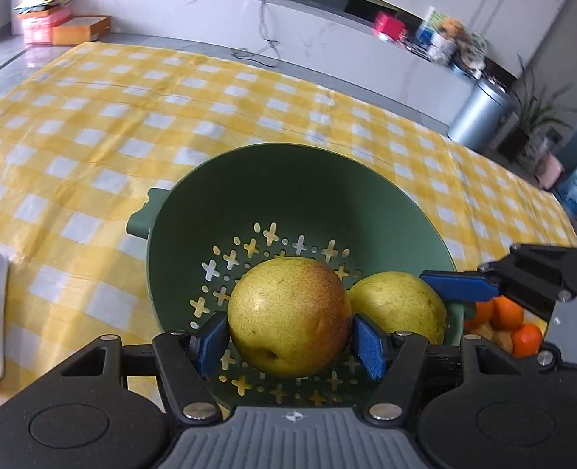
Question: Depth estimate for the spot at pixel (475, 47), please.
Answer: ~1.39 m

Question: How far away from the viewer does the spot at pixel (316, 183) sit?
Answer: ~0.23 m

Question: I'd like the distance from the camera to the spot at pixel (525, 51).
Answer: ~1.33 m

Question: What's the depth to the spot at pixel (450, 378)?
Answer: ~0.09 m

